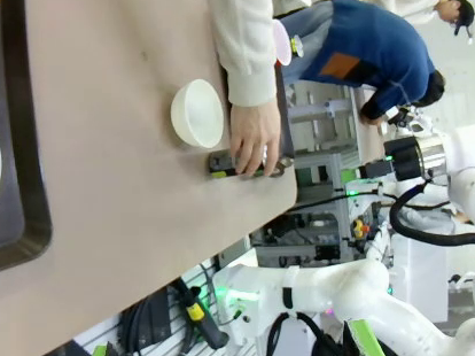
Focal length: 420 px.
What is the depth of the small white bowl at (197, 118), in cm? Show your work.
True size ≈ 10.7 cm
Edges: (197, 79), (197, 146)
Size in pixels = 146 - 79 = 67 px
Depth = focal length × true size / size in pixels = 420 × 10.7 / 67 = 67.1 cm
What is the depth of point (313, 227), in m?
2.787
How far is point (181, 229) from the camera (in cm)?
67.4
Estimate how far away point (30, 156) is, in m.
0.415
